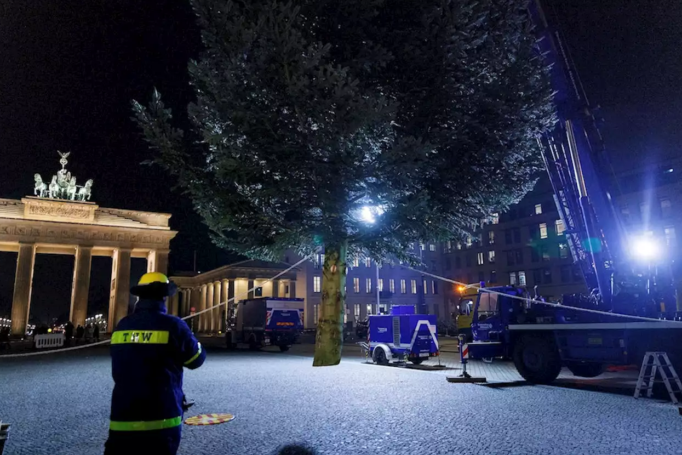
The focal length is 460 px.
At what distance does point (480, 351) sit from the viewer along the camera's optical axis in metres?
13.4

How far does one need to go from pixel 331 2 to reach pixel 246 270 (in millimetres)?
59685

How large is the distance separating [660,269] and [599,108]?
14.2 feet

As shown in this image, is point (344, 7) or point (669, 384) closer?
point (669, 384)

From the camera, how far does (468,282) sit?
68.3m

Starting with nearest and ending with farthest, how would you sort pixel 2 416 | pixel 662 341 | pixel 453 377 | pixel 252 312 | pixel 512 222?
pixel 2 416, pixel 662 341, pixel 453 377, pixel 252 312, pixel 512 222

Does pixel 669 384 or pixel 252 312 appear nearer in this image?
pixel 669 384

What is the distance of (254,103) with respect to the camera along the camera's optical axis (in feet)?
38.2

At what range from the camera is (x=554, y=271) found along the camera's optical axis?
188ft

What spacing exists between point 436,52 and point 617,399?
9.22 metres

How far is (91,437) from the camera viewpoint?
20.6 ft

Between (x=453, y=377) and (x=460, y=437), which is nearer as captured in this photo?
(x=460, y=437)

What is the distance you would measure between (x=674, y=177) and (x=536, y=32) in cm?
4633

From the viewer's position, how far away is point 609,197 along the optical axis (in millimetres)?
11491

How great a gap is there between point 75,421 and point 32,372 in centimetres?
938

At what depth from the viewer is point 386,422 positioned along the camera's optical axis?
267 inches

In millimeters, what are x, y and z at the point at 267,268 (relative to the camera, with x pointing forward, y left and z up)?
(71758, 11602, -6405)

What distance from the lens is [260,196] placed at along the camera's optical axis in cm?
1277

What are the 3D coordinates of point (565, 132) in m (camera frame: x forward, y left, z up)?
(12.39, -6.09, 2.57)

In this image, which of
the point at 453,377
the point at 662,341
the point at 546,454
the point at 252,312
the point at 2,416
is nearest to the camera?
the point at 546,454

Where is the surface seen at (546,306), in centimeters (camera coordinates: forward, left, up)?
(1205, -542, -209)

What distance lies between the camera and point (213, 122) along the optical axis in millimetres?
12987

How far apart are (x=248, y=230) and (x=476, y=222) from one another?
305 inches
